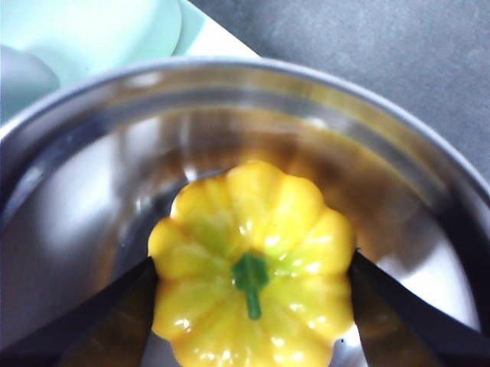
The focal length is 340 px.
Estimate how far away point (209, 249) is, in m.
0.11
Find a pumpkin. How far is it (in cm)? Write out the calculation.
Location: (253, 267)
Opposite edges: (155, 264), (349, 264)
Apparent size = 349 − 155 = 194 px
Actual size ≈ 5.9 cm
Depth = focal length × actual size ÷ apparent size = 340 × 5.9 ÷ 194 = 10.3 cm
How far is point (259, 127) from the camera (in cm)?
11.7
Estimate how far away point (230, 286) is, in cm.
10.4
